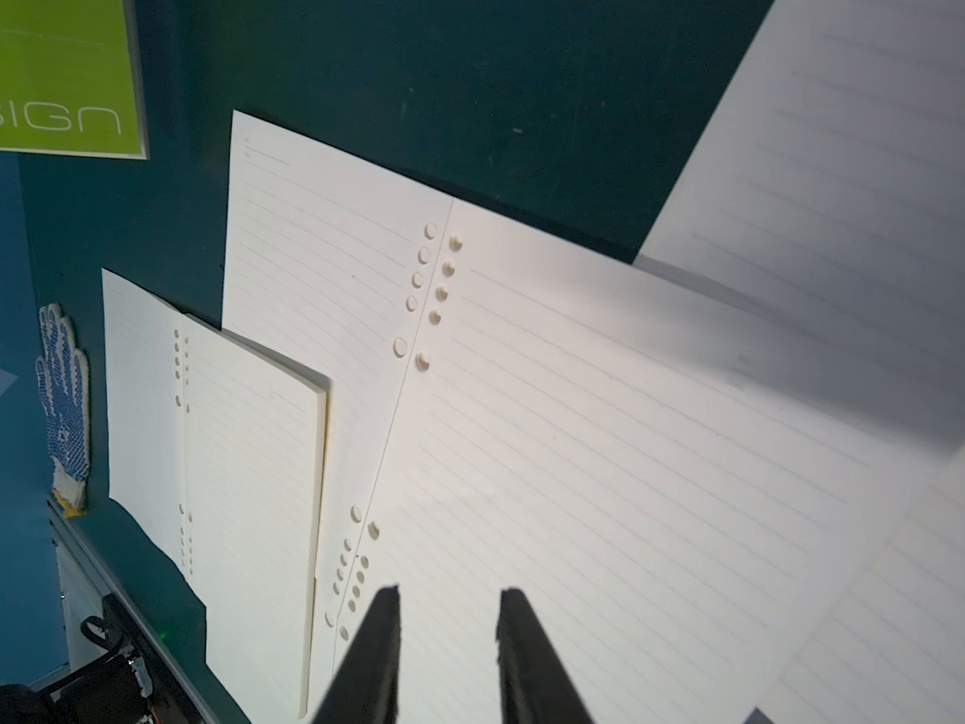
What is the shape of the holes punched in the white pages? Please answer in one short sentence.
The holes are round.
From where the fingers are now, what move reaches the lined sheets @ (599, 436)? Give all three directions. Reply in plain English.
About 53 mm to the right, 2 mm up and 63 mm forward.
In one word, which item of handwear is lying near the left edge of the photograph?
Glove
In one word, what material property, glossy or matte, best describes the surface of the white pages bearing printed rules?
Matte
